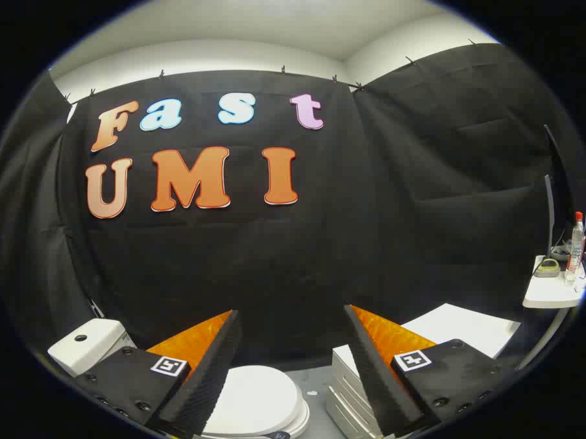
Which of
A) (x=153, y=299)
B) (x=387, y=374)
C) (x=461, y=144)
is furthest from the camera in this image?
(x=153, y=299)

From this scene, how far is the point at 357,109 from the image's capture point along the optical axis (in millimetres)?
1304

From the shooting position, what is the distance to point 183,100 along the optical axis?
0.945 m

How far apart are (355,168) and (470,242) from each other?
2.685 feet

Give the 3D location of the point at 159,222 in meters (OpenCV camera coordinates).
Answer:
(-0.642, 0.012, 0.886)

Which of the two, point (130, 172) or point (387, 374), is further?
point (130, 172)

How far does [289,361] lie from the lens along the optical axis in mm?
1046

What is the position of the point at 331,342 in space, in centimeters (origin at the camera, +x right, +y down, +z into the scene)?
(24.7, 87.6, 110.7)

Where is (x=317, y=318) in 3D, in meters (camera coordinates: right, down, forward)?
(0.140, 0.653, 1.095)

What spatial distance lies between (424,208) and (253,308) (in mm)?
1079

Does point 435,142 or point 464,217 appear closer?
point 464,217

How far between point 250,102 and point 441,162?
1.142 m

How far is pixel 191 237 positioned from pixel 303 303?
0.707 m

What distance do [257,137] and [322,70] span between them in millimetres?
1032

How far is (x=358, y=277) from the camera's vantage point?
45.61 inches

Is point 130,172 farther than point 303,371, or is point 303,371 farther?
point 303,371

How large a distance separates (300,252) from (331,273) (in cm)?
23.2

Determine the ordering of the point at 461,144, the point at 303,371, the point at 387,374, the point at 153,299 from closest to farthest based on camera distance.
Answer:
the point at 387,374
the point at 461,144
the point at 153,299
the point at 303,371

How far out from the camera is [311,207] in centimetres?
114.4

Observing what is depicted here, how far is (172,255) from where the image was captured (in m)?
0.903

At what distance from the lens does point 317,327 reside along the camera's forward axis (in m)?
1.092

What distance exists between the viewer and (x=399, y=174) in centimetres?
109.3

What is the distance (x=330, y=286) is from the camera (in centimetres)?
112.5
